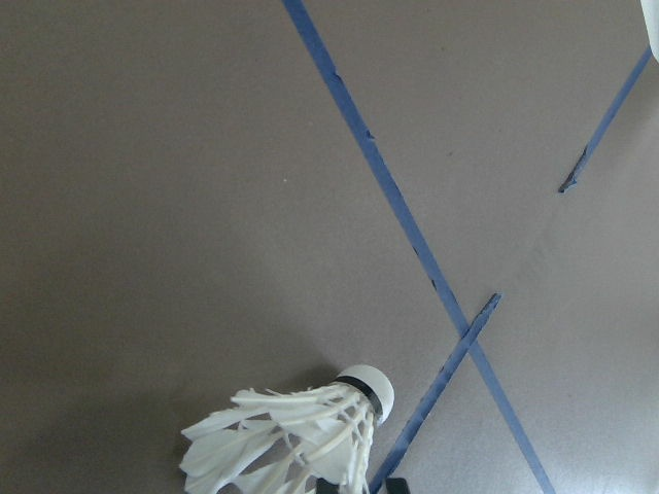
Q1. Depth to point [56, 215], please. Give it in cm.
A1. 16.2cm

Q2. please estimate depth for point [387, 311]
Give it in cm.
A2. 26.4cm

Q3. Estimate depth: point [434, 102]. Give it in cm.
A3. 28.3cm

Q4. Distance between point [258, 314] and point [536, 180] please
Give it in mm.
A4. 249mm

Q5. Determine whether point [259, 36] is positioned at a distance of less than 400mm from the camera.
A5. Yes

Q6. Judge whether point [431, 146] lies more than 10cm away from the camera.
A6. Yes

